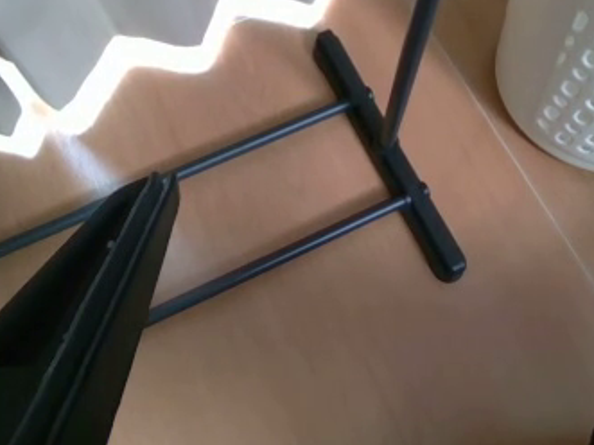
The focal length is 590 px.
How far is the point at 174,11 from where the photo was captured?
78.7 cm

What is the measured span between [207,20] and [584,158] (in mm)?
565

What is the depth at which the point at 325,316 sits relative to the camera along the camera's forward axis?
29.86 inches

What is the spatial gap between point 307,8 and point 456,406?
618mm

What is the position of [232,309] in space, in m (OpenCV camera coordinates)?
(-0.081, 0.111, 0.767)

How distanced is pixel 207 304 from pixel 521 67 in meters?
0.509

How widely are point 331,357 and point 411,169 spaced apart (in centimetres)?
27.2

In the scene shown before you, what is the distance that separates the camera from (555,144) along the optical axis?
0.779 meters

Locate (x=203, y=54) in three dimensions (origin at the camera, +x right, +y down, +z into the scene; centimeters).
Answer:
(-13.8, -25.3, 89.3)

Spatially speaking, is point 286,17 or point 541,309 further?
point 286,17

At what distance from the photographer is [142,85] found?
34.76 inches

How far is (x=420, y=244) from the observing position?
0.779 metres

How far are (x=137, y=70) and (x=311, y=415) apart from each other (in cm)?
55.1

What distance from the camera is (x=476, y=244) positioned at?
0.783 meters

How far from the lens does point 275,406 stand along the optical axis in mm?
725

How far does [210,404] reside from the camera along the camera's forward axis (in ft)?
2.390

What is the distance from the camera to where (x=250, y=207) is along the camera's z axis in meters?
0.811

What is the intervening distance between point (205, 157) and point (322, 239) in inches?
7.85

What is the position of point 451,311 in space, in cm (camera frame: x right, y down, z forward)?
(20.1, 11.5, 75.3)
